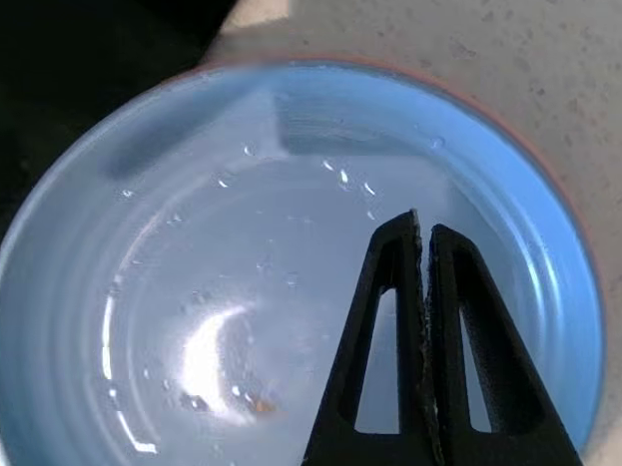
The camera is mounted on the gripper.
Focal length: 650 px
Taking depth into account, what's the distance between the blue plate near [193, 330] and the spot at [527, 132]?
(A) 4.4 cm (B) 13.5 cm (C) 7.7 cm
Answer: (B)
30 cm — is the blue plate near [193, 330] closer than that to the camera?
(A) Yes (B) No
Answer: (A)
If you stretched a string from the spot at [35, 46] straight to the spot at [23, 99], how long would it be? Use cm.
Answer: 1.7 cm
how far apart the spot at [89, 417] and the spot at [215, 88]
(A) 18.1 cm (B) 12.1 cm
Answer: (B)
